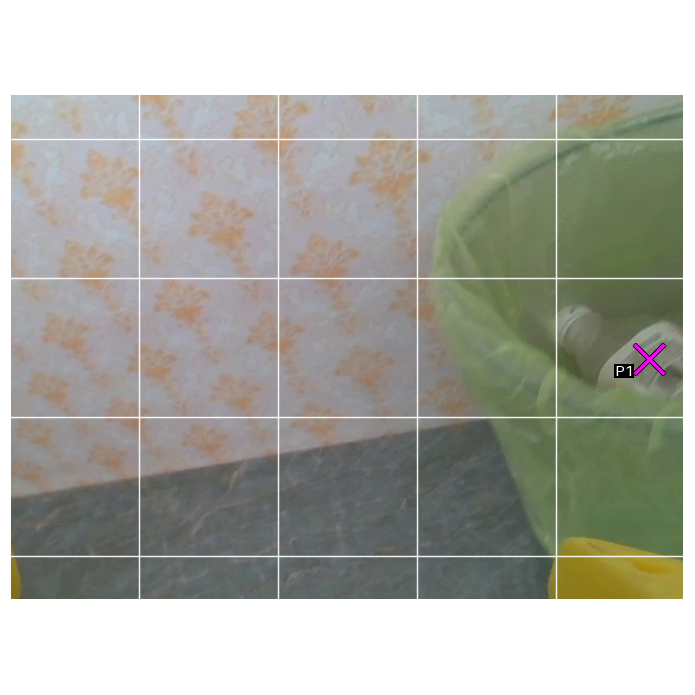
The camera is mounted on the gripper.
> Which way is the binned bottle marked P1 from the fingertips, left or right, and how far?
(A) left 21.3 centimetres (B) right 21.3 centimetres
B
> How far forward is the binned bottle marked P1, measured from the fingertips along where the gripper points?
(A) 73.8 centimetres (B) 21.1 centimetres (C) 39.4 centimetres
B
